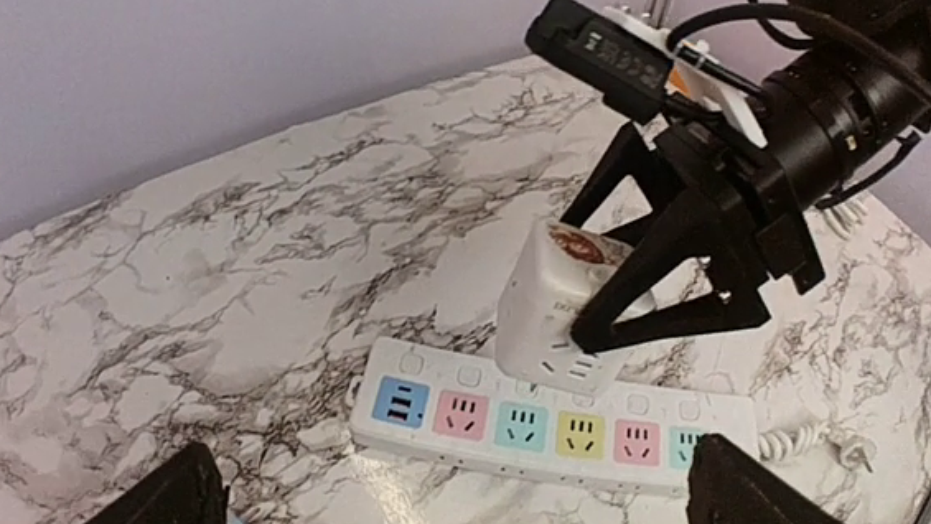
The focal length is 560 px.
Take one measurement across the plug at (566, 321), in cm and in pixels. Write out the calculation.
Physical size: about 7.4 cm
Edges: (550, 386), (589, 231)
Apparent size = sqrt((589 - 550)^2 + (386 - 231)^2) = 160 px
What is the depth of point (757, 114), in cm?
20.3
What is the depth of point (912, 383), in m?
0.408
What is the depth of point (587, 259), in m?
0.238
